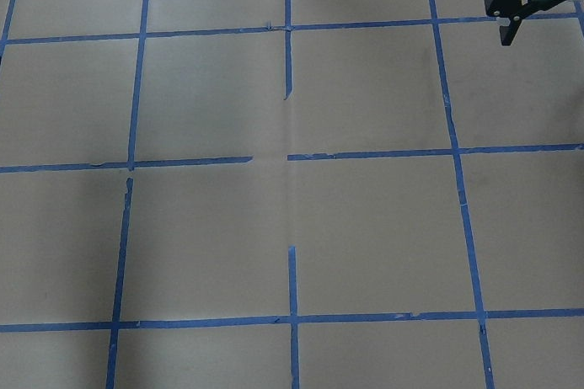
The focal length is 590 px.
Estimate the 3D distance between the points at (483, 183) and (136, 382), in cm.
55.3
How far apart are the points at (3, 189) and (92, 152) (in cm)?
14.0
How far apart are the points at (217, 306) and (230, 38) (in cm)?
44.4
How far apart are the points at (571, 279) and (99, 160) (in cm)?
69.4
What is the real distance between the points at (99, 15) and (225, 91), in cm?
28.0
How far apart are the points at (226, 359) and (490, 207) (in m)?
0.42
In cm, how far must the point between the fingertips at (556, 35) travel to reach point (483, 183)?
35.5
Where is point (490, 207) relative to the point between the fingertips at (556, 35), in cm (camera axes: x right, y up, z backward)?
5.0, -17.6, -30.5
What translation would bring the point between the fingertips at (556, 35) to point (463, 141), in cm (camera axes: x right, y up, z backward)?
2.7, -8.1, -34.8
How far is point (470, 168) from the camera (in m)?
0.86
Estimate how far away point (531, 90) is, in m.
0.91
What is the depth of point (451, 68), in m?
0.93
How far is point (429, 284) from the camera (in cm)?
79.5
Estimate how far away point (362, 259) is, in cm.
81.4
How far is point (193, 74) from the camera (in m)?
0.95
